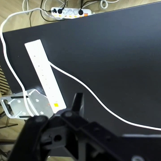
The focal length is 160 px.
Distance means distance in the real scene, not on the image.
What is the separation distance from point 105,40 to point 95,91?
0.219m

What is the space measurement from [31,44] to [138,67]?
442mm

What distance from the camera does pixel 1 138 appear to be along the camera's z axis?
2.704m

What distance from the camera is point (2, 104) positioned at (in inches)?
33.64

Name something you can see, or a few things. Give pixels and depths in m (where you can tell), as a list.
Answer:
- black table [132, 56]: 0.587 m
- extension cord [46, 76]
- white cable [96, 98]

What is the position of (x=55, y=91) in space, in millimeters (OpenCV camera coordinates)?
(-112, 49, 754)

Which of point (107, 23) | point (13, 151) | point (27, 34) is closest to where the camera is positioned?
point (13, 151)

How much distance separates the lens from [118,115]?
714mm

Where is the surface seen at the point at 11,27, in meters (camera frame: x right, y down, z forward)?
(-0.745, -0.579, 1.888)

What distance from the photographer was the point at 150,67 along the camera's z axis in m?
0.584

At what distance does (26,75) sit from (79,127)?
2.363 feet

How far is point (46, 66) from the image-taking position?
2.350ft

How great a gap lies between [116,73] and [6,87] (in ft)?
6.452

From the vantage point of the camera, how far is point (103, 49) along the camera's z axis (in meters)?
0.611

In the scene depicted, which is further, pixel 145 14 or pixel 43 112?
pixel 43 112

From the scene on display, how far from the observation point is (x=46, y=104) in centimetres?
77.6

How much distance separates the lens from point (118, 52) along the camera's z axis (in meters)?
0.597

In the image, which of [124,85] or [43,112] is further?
[43,112]
